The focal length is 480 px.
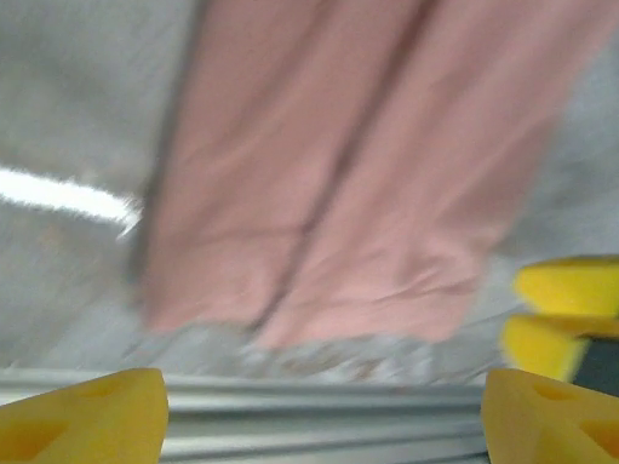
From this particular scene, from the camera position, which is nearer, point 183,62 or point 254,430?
point 183,62

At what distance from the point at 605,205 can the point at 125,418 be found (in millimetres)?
346

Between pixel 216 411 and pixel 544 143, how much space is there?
8.77 inches

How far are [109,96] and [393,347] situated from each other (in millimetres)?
211

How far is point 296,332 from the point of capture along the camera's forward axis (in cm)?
23.5

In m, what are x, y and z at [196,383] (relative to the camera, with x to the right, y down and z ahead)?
(-0.051, 0.069, 0.220)

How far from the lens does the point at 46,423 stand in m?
0.07

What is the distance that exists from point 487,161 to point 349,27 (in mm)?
113

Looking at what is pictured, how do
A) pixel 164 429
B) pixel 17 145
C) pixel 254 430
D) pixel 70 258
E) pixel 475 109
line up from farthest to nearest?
pixel 254 430 > pixel 475 109 > pixel 70 258 > pixel 17 145 > pixel 164 429

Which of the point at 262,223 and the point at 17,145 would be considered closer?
the point at 17,145

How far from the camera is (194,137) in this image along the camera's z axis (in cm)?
16.0

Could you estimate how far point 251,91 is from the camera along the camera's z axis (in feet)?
0.53

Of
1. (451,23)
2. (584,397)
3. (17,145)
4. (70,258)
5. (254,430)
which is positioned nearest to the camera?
(584,397)

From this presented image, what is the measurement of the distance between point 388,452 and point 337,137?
0.26m

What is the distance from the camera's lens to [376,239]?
0.23m

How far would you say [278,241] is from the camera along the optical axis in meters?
0.20

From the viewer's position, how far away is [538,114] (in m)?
0.24

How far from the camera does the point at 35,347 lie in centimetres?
17.1

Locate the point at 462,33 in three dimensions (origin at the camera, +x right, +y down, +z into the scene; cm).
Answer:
(6.3, -8.2, 19.1)

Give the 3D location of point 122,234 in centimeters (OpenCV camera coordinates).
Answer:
(-6.5, 0.1, 16.6)

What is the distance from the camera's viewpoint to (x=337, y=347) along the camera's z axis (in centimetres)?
25.8

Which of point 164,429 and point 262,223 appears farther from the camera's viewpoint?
point 262,223

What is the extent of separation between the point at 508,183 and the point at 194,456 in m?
0.22
